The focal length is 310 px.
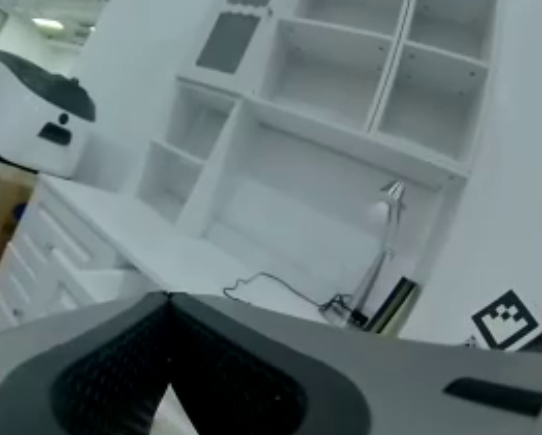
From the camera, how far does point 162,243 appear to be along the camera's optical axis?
0.818 metres

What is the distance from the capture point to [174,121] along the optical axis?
1.109 m

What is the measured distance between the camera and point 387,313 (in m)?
0.814

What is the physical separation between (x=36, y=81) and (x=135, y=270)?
0.904 metres

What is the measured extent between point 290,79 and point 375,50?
1.182 feet

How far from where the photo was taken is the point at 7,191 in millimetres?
729

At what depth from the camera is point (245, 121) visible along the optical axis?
3.451ft

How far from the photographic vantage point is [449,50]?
1.038 metres

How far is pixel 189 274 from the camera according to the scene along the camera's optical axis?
71.3 cm

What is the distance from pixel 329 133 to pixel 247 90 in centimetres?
30.2

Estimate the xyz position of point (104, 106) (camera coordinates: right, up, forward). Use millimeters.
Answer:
(-894, 590, 1459)

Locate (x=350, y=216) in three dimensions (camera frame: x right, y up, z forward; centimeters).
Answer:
(26.5, 0.0, 109.8)

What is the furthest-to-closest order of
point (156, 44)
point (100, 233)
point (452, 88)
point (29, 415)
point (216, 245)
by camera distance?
point (156, 44), point (216, 245), point (452, 88), point (100, 233), point (29, 415)

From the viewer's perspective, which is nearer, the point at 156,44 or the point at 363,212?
the point at 363,212

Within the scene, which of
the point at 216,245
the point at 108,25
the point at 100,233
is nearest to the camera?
the point at 100,233

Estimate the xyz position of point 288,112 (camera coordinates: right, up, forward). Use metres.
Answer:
(0.064, 0.314, 0.944)

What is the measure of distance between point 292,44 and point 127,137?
902mm

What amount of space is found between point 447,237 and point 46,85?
142.0cm

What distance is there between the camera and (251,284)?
923mm

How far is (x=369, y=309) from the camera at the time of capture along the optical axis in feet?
3.357

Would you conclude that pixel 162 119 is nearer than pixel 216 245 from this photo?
Yes

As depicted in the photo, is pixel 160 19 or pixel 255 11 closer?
pixel 255 11

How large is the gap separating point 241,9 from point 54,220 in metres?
0.964
